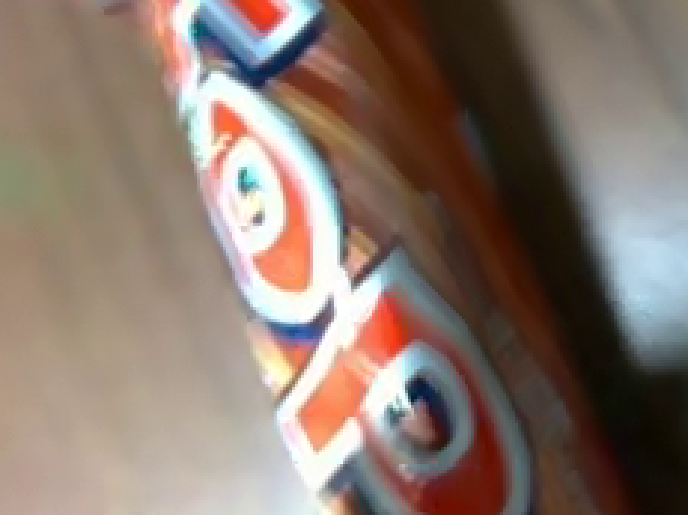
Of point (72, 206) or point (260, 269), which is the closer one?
point (260, 269)

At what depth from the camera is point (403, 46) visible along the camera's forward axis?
119mm

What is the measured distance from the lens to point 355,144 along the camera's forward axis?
11.0 cm

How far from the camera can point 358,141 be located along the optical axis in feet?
0.360

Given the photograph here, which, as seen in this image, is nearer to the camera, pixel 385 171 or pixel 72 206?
pixel 385 171

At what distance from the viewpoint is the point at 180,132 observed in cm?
16.2

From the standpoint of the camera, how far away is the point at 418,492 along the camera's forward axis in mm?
105

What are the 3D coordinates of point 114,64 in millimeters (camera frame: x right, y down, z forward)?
(-36, -32, 171)

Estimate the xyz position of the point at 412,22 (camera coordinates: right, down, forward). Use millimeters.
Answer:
(9, -30, 123)

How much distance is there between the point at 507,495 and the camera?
0.104 metres

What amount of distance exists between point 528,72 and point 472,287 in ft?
0.097

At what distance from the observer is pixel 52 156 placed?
18.5cm

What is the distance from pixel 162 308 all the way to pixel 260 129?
0.065m

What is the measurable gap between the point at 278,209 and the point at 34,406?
0.101 m

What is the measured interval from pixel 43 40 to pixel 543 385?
116 mm

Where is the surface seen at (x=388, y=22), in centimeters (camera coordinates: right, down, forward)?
(0.6, -2.8, 11.8)

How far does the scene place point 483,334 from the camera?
4.24 inches

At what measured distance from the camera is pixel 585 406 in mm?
114

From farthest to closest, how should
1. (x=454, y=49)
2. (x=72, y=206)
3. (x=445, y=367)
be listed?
(x=72, y=206) > (x=454, y=49) > (x=445, y=367)

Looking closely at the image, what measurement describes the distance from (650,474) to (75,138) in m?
0.115

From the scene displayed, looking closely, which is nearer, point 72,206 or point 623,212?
point 623,212

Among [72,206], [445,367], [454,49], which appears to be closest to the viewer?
[445,367]

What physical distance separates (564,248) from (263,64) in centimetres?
4.2
